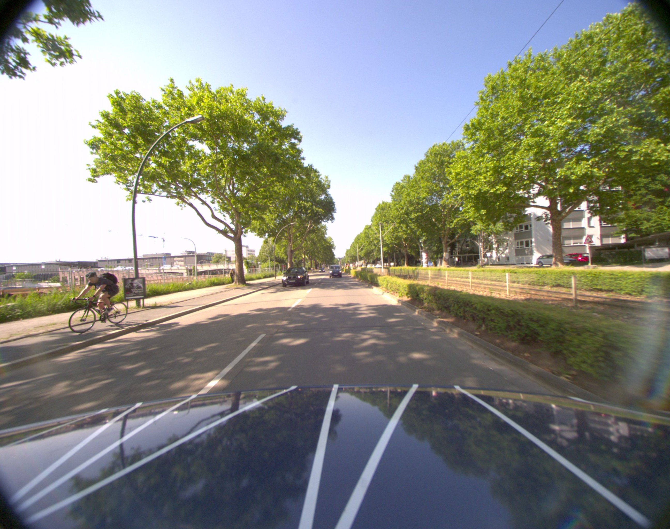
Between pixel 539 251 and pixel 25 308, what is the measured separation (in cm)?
5450

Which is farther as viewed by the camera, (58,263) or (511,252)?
(58,263)

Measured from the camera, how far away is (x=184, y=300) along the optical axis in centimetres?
1354

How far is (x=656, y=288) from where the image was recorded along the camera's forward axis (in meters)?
7.15

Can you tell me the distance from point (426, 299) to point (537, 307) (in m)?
3.90

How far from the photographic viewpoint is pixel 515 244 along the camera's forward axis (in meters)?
42.8

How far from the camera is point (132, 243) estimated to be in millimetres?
10231

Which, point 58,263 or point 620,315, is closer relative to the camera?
point 620,315

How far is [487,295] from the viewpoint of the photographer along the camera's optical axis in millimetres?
10664

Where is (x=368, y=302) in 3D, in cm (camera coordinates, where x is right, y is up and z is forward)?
(148, -160, 1074)

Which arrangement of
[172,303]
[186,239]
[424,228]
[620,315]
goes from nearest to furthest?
[620,315], [172,303], [186,239], [424,228]

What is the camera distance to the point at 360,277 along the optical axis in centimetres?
2543

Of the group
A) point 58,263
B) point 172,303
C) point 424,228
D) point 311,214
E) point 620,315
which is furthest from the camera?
point 58,263

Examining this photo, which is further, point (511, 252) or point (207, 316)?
point (511, 252)

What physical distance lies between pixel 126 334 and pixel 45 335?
2137 millimetres

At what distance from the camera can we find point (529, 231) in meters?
39.6

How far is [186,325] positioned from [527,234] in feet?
164

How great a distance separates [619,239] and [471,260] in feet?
79.0

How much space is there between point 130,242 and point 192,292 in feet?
27.7

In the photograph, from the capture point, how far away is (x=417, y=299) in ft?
27.8

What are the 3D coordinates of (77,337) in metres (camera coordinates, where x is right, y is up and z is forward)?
(-6.94, -1.89, 6.32)

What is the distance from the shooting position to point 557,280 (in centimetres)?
1038

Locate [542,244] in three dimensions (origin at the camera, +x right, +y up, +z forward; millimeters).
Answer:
(33757, 3733, 38567)
